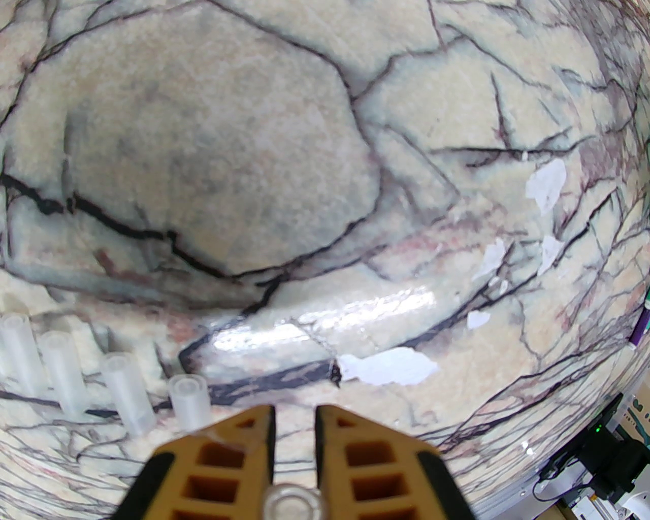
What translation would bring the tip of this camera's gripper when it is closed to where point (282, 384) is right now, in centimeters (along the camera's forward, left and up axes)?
(3.9, 0.0, -0.9)

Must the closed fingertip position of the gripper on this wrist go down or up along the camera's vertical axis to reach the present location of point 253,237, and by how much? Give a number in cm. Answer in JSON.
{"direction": "up", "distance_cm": 5.0}

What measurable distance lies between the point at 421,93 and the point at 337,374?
0.11 m

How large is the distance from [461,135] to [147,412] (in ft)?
0.54

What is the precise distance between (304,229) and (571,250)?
0.510 ft

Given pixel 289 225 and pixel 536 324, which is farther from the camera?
pixel 536 324

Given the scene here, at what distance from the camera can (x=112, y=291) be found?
0.11 meters

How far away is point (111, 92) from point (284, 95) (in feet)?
0.18

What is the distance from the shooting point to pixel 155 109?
3.63 inches

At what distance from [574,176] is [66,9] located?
23.9 centimetres

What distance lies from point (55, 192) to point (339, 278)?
0.349ft

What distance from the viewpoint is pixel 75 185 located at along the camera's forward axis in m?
0.09

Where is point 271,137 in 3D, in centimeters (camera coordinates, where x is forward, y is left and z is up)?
(10.1, 0.7, 3.5)

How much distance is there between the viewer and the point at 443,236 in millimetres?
122

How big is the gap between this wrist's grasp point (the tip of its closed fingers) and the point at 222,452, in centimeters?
2.6

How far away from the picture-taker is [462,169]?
114 millimetres

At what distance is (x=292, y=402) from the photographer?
13.5cm

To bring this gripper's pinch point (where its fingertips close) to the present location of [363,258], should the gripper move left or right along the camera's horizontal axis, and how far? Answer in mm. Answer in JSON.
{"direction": "right", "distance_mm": 29}

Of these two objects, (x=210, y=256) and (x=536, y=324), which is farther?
(x=536, y=324)

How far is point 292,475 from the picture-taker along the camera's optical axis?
0.503ft

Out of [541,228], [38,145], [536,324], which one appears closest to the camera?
[38,145]

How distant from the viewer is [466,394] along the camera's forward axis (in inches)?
6.14

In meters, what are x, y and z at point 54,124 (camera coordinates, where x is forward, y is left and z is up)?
(0.086, 0.082, 0.042)

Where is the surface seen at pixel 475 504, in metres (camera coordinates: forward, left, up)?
(0.235, -0.193, -0.272)

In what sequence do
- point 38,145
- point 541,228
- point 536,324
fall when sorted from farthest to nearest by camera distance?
point 536,324 > point 541,228 > point 38,145

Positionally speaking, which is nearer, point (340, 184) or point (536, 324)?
point (340, 184)

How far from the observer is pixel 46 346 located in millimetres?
99
